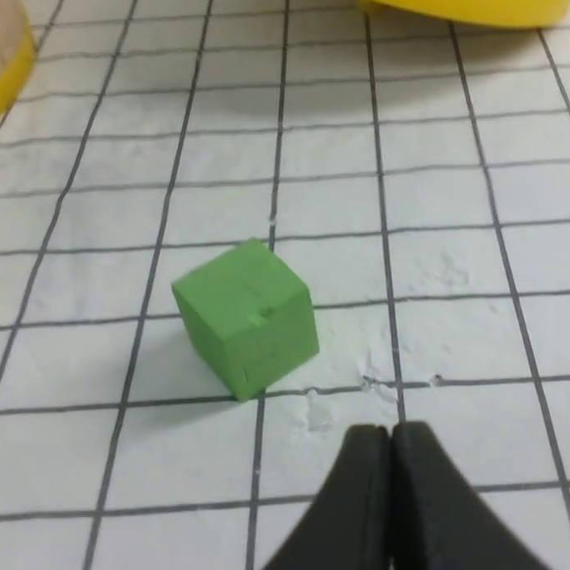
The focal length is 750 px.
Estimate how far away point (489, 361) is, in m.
0.267
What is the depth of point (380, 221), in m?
0.323
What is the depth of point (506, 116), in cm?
37.1
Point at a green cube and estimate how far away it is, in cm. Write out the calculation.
Position in the image: (247, 316)
Edges: (211, 259), (288, 372)
Size in pixels = sqrt((288 - 211)^2 + (372 - 259)^2) = 137 px
Actual size: about 4.7 cm
Depth = focal length * actual size / size in pixels = 750 * 4.7 / 137 = 25.7 cm
